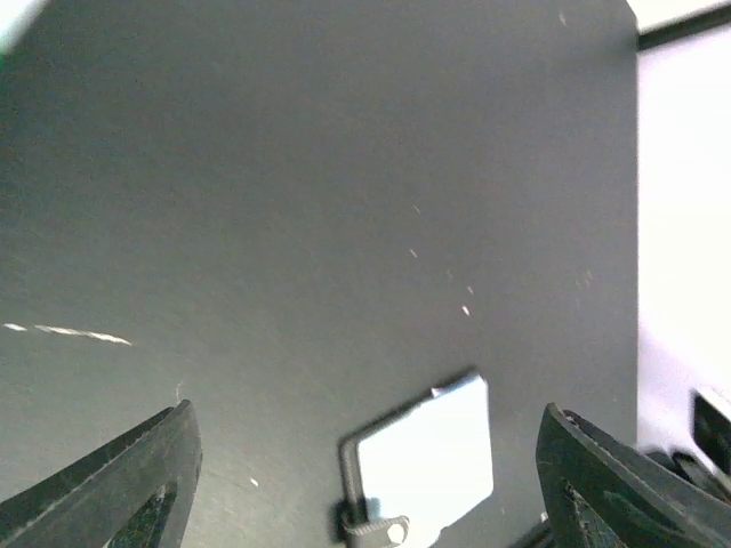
1. What distance is the point at (612,480) from the camera at in cm? Return JSON.
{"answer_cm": 6.7}
2. Is the point at (222,81) further back in the scene than the point at (488,327)? Return JSON.
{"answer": false}
3. Out of the point at (26,50) and the point at (200,516), which one is the farther away? Return JSON.
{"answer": "point at (200,516)"}
4. Tell me the distance from the viewpoint to the point at (676,220). [cm] Return JSON.
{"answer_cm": 73.7}
5. how far is the point at (676,220) from the point at (527,99) in real life
[cm] Return JSON.
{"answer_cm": 46.6}
